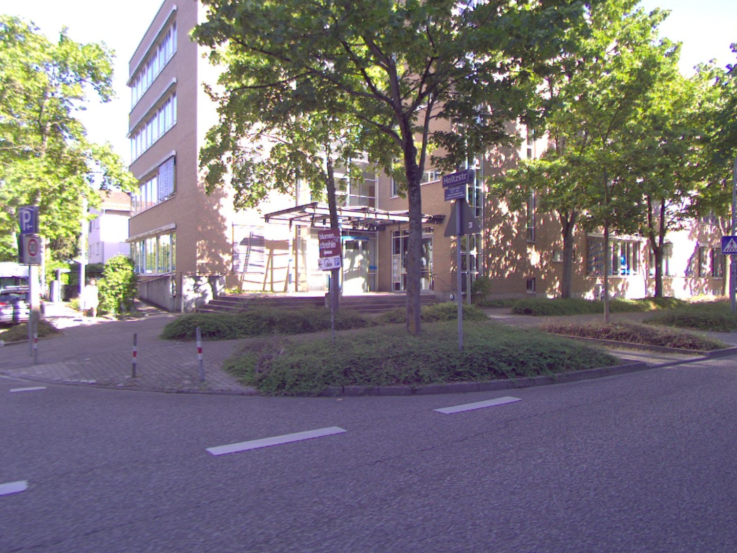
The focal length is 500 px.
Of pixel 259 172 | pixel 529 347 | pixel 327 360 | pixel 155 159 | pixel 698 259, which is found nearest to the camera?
pixel 327 360

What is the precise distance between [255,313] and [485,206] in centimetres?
1556

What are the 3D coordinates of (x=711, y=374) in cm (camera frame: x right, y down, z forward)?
(563, 155, 880)

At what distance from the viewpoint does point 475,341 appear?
336 inches

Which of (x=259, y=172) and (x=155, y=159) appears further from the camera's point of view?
(x=155, y=159)

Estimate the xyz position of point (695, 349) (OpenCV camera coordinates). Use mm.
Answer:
(7015, 1506, 11469)

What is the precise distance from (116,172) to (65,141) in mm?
1789

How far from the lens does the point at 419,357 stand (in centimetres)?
820

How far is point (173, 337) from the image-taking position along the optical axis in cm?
1185

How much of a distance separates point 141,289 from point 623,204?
21490 millimetres

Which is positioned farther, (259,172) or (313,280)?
(313,280)

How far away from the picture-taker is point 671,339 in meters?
12.1

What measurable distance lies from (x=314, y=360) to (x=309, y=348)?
2.80 ft

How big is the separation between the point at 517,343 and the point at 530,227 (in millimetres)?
20285

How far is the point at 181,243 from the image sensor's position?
24608 millimetres

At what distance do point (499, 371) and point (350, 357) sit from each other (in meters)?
2.40

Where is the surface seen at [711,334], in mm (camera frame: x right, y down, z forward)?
(9168, 1507, 14335)

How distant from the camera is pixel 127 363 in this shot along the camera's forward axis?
30.2ft

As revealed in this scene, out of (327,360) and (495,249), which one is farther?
(495,249)

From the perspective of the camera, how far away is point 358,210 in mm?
21389

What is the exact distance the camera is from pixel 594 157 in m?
13.0

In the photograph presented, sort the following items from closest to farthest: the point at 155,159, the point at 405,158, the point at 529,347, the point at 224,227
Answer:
the point at 529,347, the point at 405,158, the point at 224,227, the point at 155,159

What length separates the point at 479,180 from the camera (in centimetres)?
2540
